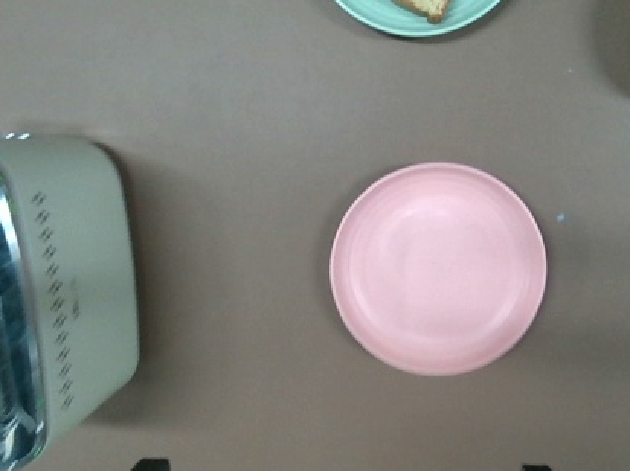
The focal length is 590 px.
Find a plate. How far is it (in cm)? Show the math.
Position in the image: (437, 252)
Endpoints: (362, 193), (513, 344)
Span in pixels = √((513 - 362)² + (344 - 193)²) = 214 px
True span ≈ 20.2 cm
Distance from the camera = focal length · true span / span in pixels = 590 · 20.2 / 214 = 55.7 cm
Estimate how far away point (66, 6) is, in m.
0.535
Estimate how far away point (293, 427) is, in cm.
60.8
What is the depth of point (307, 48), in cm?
53.3
